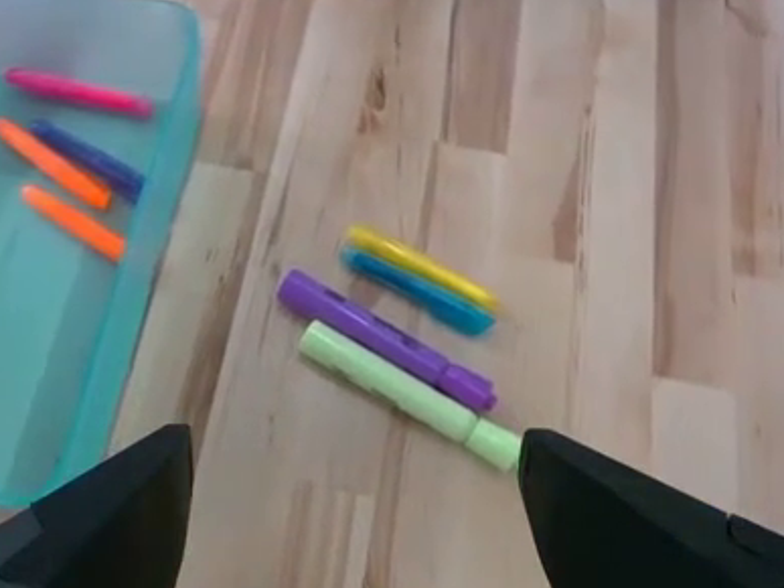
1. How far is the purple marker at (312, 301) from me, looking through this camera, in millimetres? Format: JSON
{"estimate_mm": 333}
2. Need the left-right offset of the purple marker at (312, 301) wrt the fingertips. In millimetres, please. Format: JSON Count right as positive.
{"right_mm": -10}
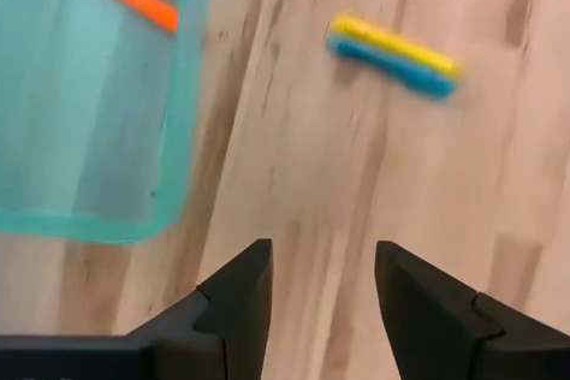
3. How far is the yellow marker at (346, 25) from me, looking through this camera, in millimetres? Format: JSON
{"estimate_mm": 251}
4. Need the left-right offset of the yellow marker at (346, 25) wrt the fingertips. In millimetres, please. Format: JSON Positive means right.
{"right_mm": 23}
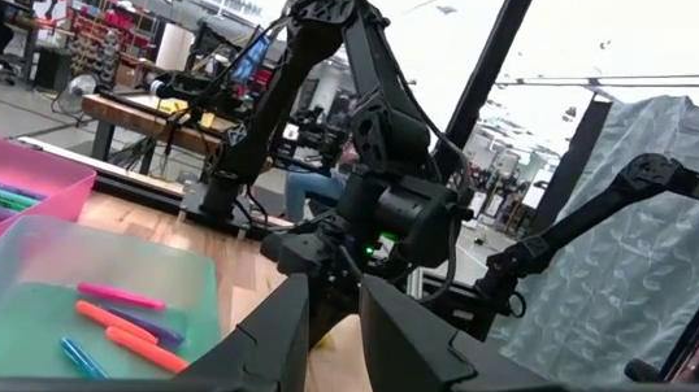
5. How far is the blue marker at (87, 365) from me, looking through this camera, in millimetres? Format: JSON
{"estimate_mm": 314}
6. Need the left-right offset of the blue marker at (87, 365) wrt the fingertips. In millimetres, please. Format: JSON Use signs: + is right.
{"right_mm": -173}
